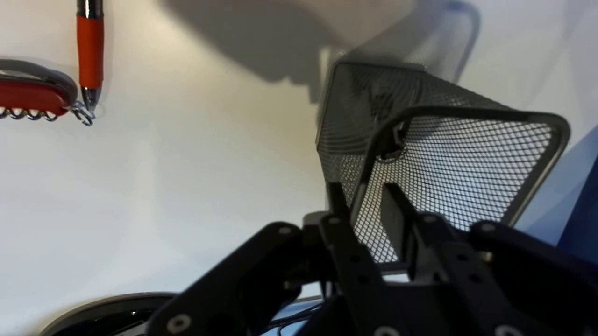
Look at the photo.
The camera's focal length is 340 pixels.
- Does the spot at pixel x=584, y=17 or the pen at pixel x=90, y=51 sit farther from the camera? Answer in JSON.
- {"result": "spot at pixel x=584, y=17"}
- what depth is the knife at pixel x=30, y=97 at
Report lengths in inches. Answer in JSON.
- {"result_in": 7.3}
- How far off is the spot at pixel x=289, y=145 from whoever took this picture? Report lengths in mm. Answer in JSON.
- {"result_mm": 253}
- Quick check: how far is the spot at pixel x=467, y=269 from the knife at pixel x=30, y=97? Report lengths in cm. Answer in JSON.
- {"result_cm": 22.3}
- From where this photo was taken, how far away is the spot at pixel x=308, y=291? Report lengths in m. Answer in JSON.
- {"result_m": 0.358}
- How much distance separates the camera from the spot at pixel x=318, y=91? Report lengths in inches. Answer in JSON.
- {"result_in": 9.2}
